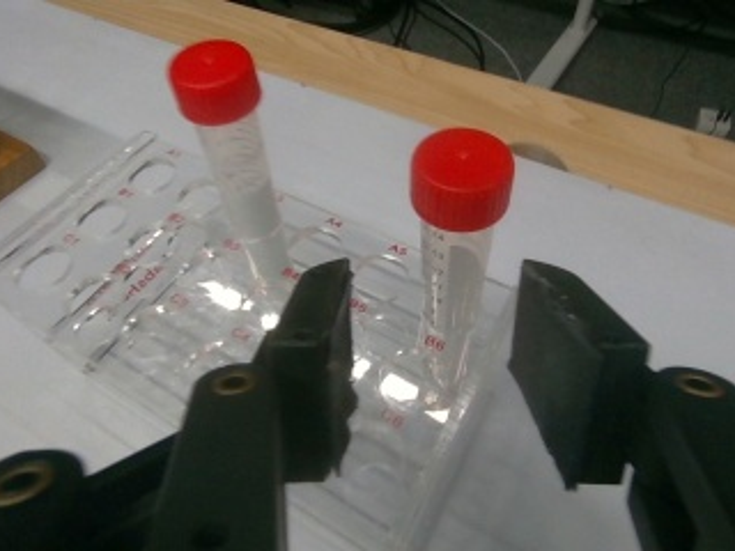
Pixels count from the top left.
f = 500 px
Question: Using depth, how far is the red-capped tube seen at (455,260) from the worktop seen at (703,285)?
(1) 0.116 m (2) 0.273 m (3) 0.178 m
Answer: 3

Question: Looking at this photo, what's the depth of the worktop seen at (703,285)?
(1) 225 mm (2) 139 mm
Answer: 1

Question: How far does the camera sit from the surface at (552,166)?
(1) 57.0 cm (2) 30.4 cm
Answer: 2

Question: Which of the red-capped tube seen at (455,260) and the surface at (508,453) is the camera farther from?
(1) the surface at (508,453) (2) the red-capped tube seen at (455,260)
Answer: 1

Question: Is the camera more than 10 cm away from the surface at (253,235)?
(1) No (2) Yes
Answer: 2

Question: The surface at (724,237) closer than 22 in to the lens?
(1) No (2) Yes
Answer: 2

